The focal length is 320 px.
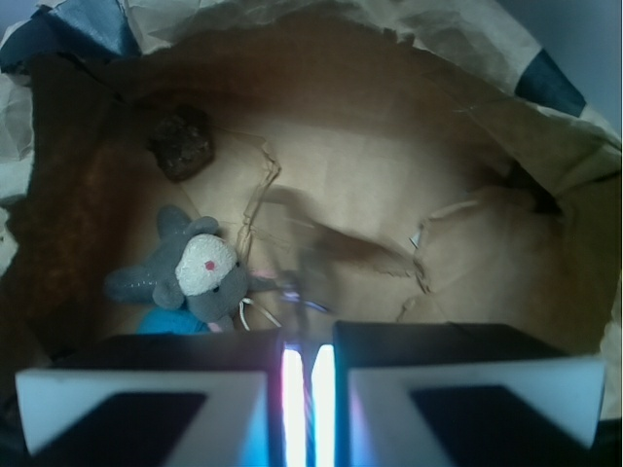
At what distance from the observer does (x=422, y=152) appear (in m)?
0.190

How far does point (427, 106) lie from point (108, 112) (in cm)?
17.2

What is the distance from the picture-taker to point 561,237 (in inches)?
6.34

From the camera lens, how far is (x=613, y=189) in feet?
0.311

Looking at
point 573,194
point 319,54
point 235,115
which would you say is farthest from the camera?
point 235,115

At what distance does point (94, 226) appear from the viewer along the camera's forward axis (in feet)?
0.603

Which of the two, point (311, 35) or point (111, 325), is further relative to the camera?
point (111, 325)

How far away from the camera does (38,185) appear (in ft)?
0.478

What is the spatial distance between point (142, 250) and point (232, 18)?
139 millimetres

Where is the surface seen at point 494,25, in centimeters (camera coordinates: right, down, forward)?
(6.0, -6.4, 9.0)

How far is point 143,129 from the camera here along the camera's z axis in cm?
18.4

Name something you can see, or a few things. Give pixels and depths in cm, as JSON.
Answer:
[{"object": "plush bunny", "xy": [191, 278], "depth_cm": 14.5}]

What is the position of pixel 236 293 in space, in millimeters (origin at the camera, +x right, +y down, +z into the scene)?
(-30, 27, 158)

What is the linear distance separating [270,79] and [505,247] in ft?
0.551

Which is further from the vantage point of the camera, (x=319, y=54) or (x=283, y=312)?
(x=283, y=312)

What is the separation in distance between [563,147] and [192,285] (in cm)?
15.4

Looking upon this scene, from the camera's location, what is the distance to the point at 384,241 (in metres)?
0.194

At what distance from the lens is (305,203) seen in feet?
0.630
